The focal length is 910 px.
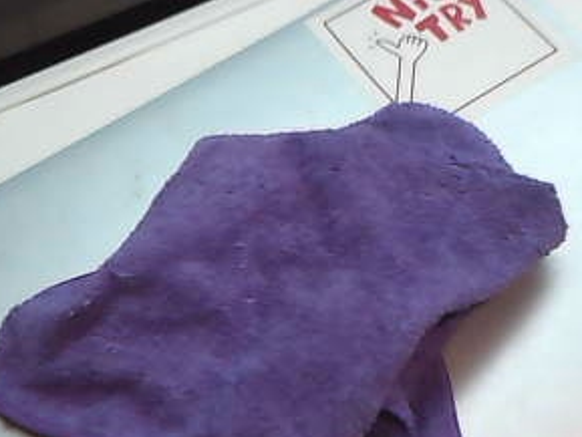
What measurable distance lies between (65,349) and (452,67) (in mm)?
213

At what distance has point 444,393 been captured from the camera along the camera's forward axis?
1.100ft

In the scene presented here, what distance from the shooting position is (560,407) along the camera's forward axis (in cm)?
33.9

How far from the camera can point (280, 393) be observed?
30.3 centimetres

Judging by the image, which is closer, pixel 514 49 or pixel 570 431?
pixel 570 431

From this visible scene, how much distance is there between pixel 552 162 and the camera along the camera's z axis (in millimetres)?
389

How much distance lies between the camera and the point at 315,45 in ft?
1.405

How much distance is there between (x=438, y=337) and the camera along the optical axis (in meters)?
0.335

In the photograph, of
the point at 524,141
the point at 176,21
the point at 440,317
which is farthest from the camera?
the point at 176,21

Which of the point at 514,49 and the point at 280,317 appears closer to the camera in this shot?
the point at 280,317

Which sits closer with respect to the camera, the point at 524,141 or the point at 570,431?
the point at 570,431

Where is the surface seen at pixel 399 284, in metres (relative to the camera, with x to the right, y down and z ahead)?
(0.036, 0.022, 0.309)

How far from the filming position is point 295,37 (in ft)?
1.413

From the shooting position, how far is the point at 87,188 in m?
0.396

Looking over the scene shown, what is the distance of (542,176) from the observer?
0.386m

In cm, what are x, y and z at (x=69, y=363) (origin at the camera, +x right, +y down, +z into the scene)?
(-7.9, 5.2, 33.1)

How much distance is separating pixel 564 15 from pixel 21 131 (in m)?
0.273

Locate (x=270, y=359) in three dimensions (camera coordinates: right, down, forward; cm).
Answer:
(-0.7, 4.7, 30.9)

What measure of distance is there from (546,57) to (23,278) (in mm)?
251

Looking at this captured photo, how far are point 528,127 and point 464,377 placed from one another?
0.118m

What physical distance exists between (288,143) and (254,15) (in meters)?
0.140

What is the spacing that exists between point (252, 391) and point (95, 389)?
6.2 cm

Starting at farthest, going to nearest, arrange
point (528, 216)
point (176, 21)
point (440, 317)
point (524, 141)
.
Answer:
point (176, 21)
point (524, 141)
point (528, 216)
point (440, 317)
